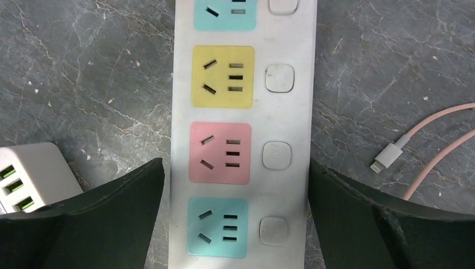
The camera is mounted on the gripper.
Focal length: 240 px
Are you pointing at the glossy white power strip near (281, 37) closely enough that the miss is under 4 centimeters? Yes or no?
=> No
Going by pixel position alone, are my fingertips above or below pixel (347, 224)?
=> Above
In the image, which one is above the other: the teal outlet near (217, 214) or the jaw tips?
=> The jaw tips
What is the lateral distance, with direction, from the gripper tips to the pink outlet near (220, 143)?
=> Left 0.7 centimeters
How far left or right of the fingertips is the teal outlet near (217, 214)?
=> Left 0.9 centimeters
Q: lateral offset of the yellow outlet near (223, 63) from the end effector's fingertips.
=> Left 0.5 centimeters
